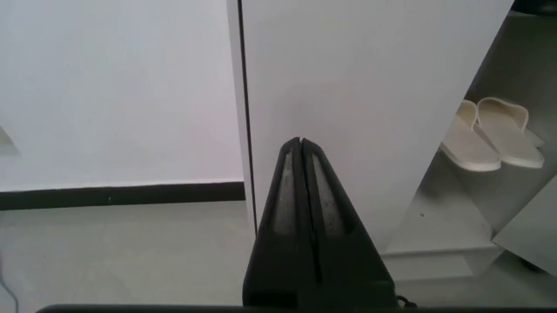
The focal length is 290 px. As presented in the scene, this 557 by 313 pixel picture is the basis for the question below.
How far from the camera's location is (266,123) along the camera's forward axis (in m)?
0.31

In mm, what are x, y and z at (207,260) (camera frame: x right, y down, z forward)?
(-173, 247, 703)

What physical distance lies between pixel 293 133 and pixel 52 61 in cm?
52.5

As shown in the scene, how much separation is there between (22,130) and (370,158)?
29.57 inches

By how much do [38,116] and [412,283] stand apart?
932mm

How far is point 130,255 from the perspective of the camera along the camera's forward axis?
71.0 cm

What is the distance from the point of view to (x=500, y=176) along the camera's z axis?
22.57 inches

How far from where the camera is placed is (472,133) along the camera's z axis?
1.579 feet

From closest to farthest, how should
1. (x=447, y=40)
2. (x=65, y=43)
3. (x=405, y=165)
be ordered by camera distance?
(x=447, y=40)
(x=405, y=165)
(x=65, y=43)

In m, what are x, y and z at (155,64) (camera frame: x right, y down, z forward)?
(-0.242, -0.188, 0.563)

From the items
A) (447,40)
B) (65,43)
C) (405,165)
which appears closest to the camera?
(447,40)

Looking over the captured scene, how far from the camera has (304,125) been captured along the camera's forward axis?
32.5 cm

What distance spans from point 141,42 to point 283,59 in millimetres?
393

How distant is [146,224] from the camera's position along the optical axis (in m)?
0.77

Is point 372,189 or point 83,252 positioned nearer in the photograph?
point 372,189

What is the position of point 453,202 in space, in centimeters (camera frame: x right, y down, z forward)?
(40.8, 9.8, 66.3)

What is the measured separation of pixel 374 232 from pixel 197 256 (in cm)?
43.8

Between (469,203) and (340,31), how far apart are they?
59.8 cm

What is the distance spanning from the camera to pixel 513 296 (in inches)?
26.39

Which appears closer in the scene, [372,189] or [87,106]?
[372,189]

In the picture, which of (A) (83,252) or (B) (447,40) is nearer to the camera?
(B) (447,40)

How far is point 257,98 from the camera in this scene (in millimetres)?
291

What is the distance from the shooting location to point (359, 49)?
273 millimetres
